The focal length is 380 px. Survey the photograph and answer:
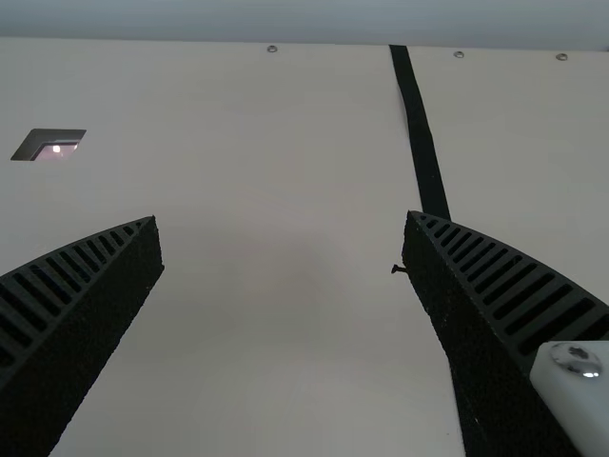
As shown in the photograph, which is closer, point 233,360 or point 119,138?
point 233,360

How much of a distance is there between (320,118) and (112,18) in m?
0.379

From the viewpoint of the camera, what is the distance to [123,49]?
52.0 cm

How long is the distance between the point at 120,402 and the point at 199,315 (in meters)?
0.075

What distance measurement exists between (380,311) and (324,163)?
165 mm

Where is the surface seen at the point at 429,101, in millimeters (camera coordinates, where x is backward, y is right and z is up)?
(-446, 149, 152)

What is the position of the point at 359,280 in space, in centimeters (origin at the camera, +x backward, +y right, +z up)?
(-30.1, 4.3, -4.2)

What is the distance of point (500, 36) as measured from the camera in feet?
1.785

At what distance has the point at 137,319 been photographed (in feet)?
0.913

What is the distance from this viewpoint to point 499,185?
0.366 meters

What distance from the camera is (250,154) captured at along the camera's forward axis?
388 mm

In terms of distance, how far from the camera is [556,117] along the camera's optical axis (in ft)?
1.416

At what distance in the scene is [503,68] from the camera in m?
0.493

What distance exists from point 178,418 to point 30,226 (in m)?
0.226

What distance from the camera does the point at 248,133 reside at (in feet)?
1.338

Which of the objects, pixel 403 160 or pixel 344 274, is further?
pixel 403 160

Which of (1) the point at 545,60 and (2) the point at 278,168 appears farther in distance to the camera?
(1) the point at 545,60

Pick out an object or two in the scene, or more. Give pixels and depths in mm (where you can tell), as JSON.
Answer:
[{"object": "window", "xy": [50, 145]}, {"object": "black strip", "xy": [419, 133], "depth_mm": 409}]
